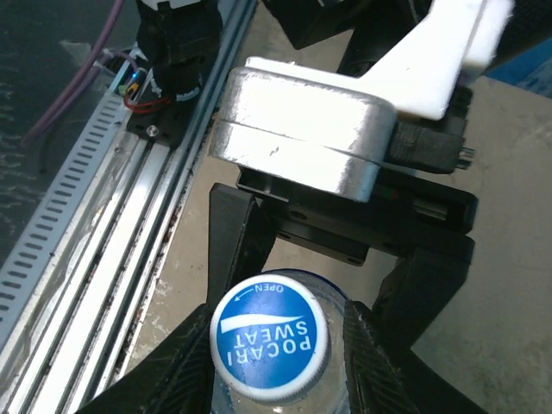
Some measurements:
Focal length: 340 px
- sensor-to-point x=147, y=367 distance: 0.061 meters.
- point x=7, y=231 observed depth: 0.365 meters.
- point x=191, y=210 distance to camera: 0.417 meters.
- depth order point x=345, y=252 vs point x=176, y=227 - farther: Point x=176, y=227.
